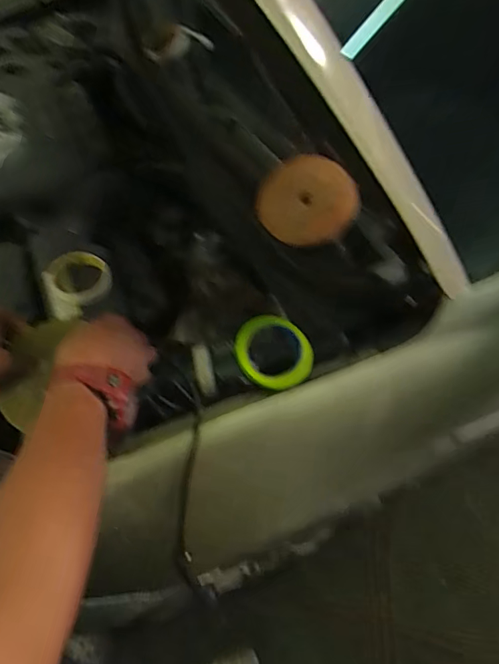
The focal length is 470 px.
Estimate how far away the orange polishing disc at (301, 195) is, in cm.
73.1
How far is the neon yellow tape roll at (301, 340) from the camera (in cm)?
63.5
